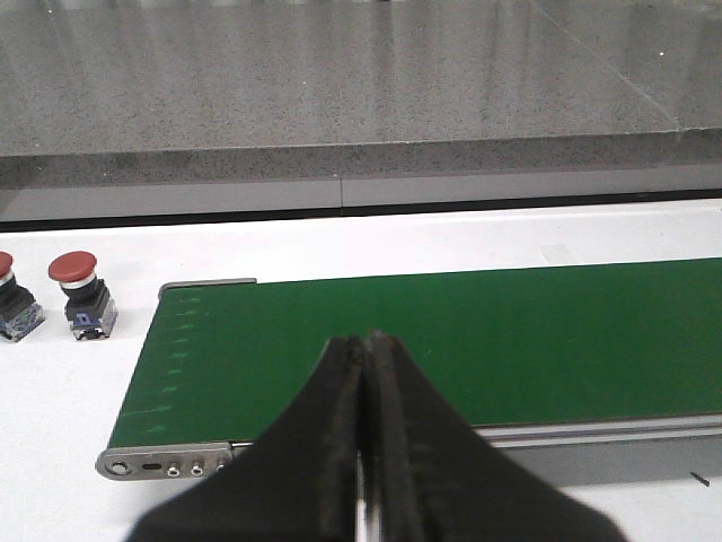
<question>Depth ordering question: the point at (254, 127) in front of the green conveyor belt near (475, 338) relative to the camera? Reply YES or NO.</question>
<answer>NO.</answer>
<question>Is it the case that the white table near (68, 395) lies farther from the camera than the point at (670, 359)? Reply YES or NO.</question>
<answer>YES.</answer>
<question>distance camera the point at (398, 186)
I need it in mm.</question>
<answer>~642 mm.</answer>
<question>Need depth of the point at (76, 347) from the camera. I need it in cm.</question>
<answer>~50.0 cm.</answer>
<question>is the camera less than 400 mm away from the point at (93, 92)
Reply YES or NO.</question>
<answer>NO.</answer>
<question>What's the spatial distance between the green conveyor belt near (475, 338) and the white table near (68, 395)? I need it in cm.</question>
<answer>~33.1 cm.</answer>
